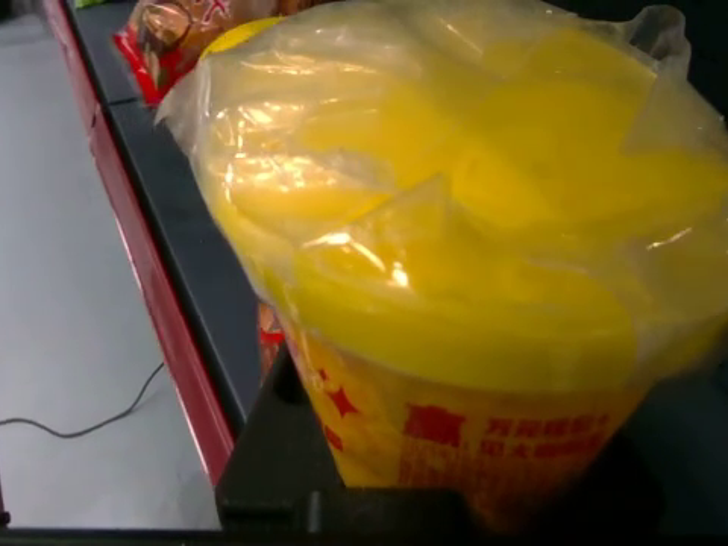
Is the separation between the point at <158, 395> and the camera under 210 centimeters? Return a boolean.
true
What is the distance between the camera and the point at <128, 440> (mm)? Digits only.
1168
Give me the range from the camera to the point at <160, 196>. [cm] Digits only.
40.2
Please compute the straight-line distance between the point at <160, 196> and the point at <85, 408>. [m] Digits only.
1.037
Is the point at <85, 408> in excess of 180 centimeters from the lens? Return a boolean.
false
